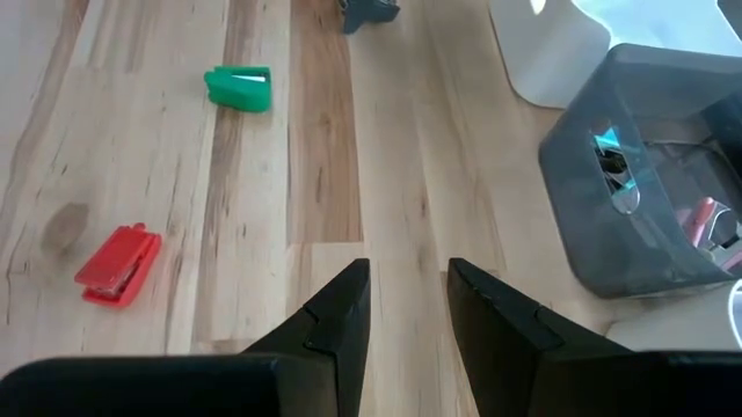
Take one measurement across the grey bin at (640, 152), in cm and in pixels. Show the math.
Actual size ≈ 14.4 cm
Edges: (640, 46), (640, 294)
Size in pixels = 294 − 46 = 248 px
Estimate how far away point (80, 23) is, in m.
0.24
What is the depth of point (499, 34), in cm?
31.6
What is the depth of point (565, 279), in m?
0.23
